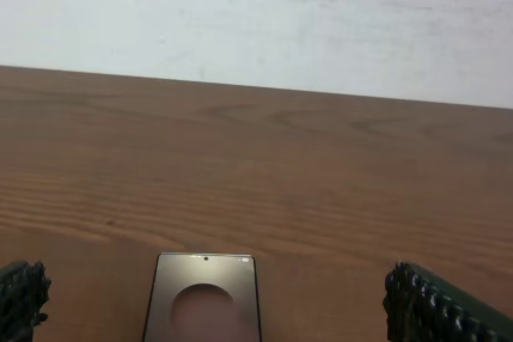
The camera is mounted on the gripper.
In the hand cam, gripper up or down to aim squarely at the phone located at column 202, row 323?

down

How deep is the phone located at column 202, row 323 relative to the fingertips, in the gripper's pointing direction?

11cm

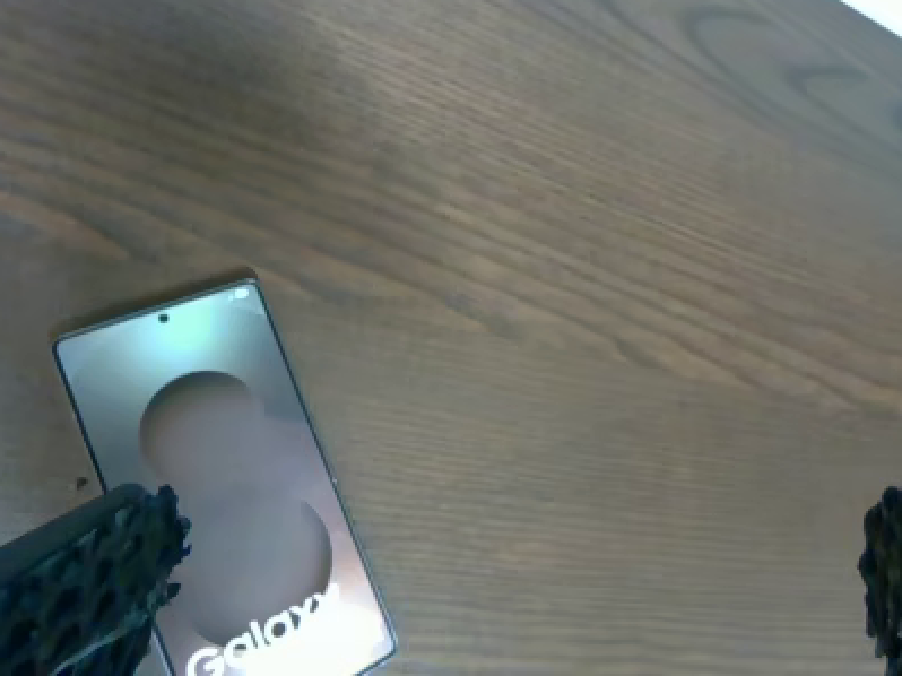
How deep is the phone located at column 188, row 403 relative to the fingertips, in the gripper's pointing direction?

16cm

